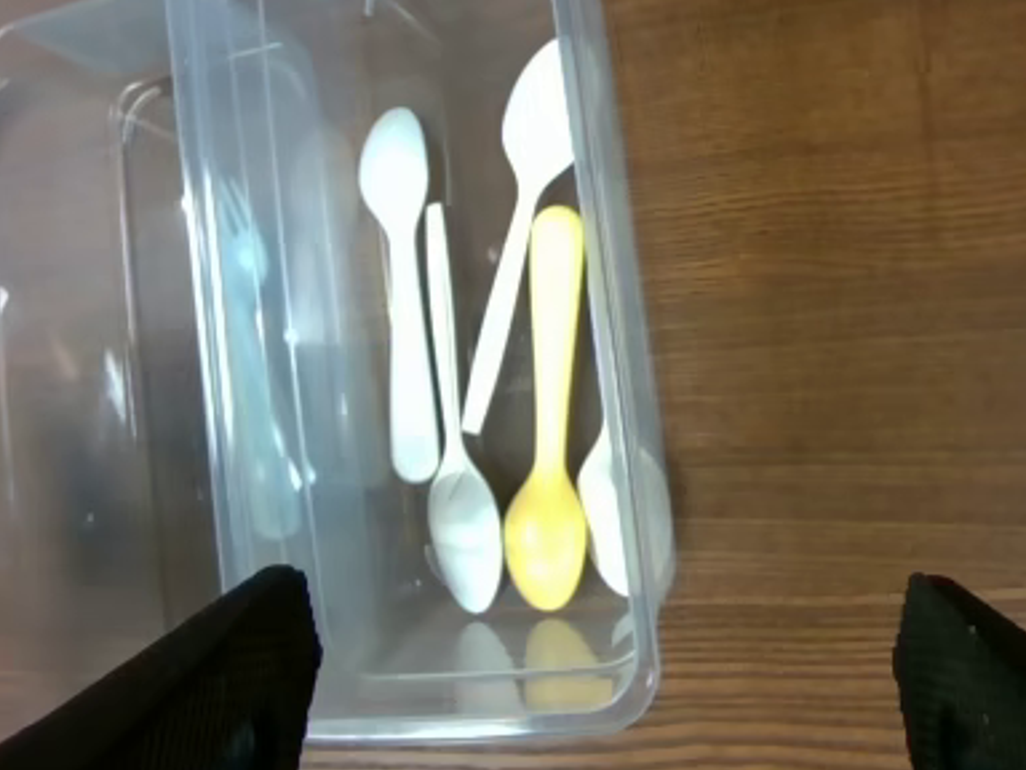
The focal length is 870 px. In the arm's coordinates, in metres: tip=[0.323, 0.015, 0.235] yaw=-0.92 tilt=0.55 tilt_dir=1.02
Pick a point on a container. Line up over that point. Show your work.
Container: pixel (150, 455)
Spot straight below the gripper: (747, 436)
Gap right in the image ≈ -0.276 m
Gap up in the image ≈ -0.015 m
Image right, in the arm's axes = (cos(yaw), sin(yaw)) = (cos(-0.92), sin(-0.92)) = (0.606, -0.796)
Image up, in the arm's axes = (-sin(yaw), cos(yaw)) = (0.796, 0.606)
Move = gap right × image right + gap up × image up = -0.276 × (0.606, -0.796) + (-0.015) × (0.796, 0.606) = (-0.179, 0.211) m
Goal = tip + move = (0.323, 0.015) + (-0.179, 0.211) = (0.144, 0.226) m
Distance to move = √((-0.179)² + 0.211²) = 0.277 m
Lined up to begin with (within 0.02 m)? 0.277 ≥ 0.02, so no
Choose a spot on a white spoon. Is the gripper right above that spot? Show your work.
White spoon: pixel (394, 151)
Spot straight below the gripper: (747, 436)
Gap right in the image ≈ -0.149 m
Gap up in the image ≈ 0.120 m
Image right, in the arm's axes = (cos(yaw), sin(yaw)) = (cos(-0.92), sin(-0.92)) = (0.606, -0.796)
Image up, in the arm's axes = (-sin(yaw), cos(yaw)) = (0.796, 0.606)
Move = gap right × image right + gap up × image up = -0.149 × (0.606, -0.796) + 0.120 × (0.796, 0.606) = (0.005, 0.191) m
Goal = tip + move = (0.323, 0.015) + (0.005, 0.191) = (0.328, 0.206) m
Distance to move = √(0.005² + 0.191²) = 0.191 m
Lined up (within 0.02 m)? 0.191 ≥ 0.02, so no
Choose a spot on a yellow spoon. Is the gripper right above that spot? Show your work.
Yellow spoon: pixel (543, 520)
Spot straight below the gripper: (747, 436)
Gap right in the image ≈ -0.078 m
Gap up in the image ≈ -0.032 m
Image right, in the arm's axes = (cos(yaw), sin(yaw)) = (cos(-0.92), sin(-0.92)) = (0.606, -0.796)
Image up, in the arm's axes = (-sin(yaw), cos(yaw)) = (0.796, 0.606)
Move = gap right × image right + gap up × image up = -0.078 × (0.606, -0.796) + (-0.032) × (0.796, 0.606) = (-0.073, 0.043) m
Goal = tip + move = (0.323, 0.015) + (-0.073, 0.043) = (0.250, 0.058) m
Distance to move = √((-0.073)² + 0.043²) = 0.085 m
Lined up (within 0.02 m)? 0.085 ≥ 0.02, so no
